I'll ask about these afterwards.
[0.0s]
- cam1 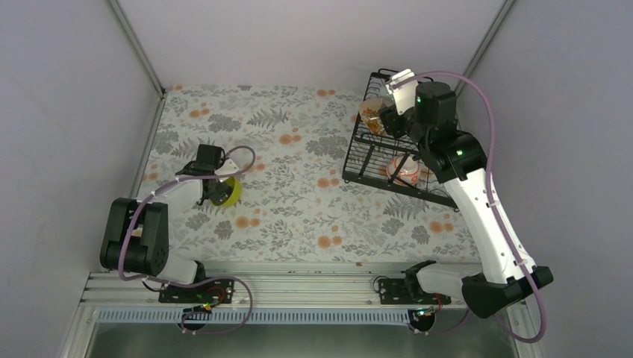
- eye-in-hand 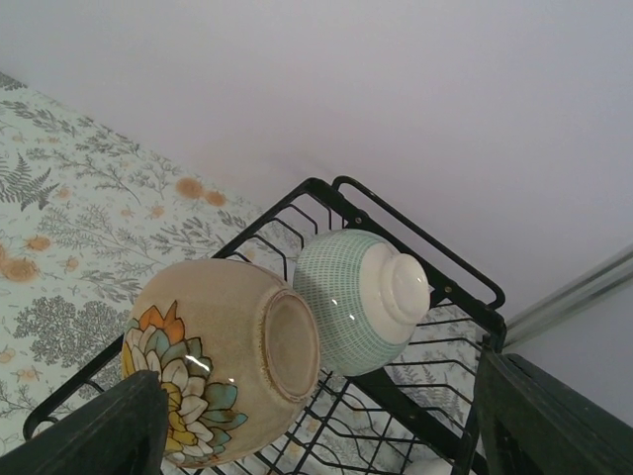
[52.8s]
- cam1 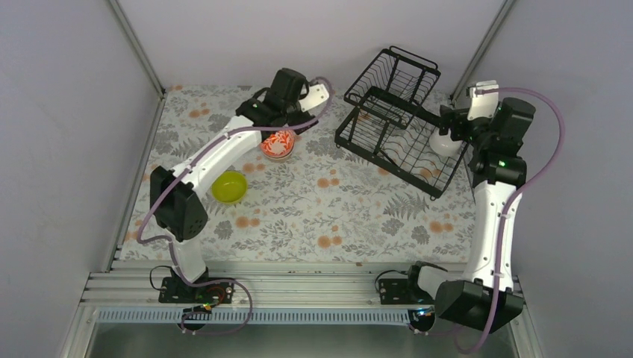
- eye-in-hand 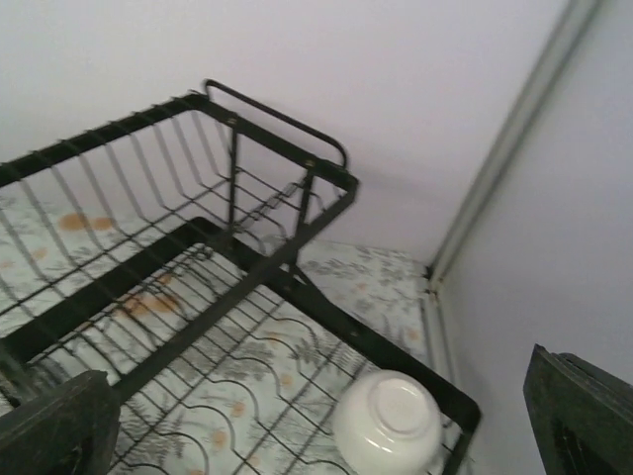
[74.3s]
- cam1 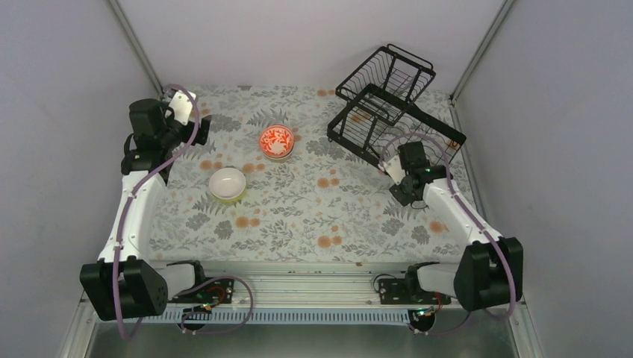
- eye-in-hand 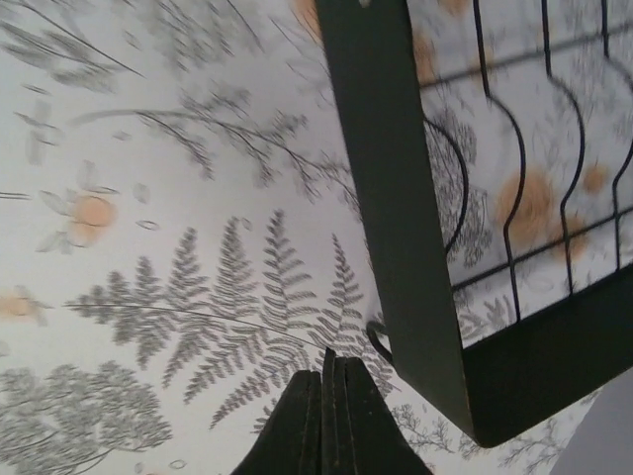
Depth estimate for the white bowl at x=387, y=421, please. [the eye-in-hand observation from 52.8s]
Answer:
39.4 cm
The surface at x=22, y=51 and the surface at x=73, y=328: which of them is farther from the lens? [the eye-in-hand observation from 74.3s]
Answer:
The surface at x=73, y=328
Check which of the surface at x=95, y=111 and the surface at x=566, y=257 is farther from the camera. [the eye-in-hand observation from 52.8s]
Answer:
The surface at x=95, y=111
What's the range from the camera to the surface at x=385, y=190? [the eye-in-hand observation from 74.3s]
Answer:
16.7 cm
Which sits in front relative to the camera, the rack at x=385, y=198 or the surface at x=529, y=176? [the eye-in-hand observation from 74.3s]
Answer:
The rack at x=385, y=198
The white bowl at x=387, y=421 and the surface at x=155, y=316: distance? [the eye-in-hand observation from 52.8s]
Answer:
29.7 cm
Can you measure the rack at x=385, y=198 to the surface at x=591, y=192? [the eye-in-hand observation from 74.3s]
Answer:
15.5 cm
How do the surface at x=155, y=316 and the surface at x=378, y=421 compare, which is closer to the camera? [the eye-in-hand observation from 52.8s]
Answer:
The surface at x=378, y=421
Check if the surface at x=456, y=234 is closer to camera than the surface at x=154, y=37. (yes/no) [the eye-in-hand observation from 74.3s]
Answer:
No
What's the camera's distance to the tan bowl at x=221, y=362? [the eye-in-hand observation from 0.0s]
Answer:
18.7 cm
